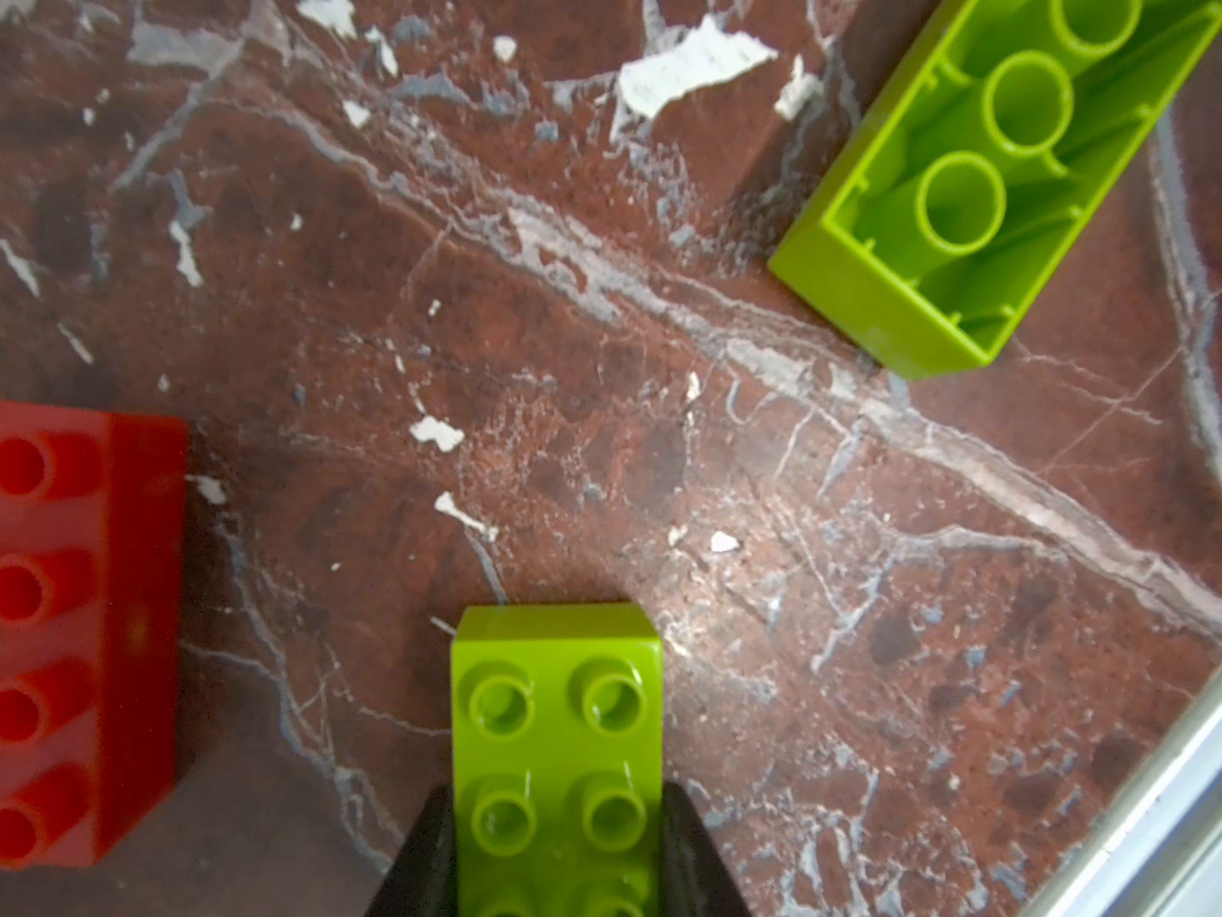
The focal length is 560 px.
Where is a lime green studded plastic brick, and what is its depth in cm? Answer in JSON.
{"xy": [555, 670], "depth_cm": 8.3}
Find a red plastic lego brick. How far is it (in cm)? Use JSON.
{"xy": [15, 579], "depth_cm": 7.7}
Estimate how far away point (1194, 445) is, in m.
0.11
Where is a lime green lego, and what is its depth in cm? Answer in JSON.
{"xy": [1027, 92], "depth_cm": 8.2}
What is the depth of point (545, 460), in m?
0.10
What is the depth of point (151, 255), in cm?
9.6
